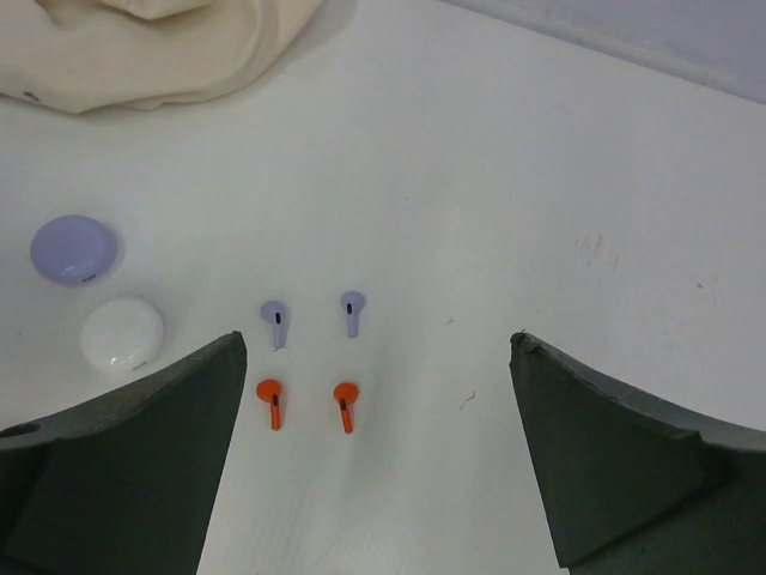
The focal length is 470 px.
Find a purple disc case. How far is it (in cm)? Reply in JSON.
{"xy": [72, 250], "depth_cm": 30.2}
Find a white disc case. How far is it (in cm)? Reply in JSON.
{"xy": [123, 337], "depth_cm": 28.9}
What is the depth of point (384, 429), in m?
0.312
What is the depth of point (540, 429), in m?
0.122
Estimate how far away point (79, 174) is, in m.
0.344
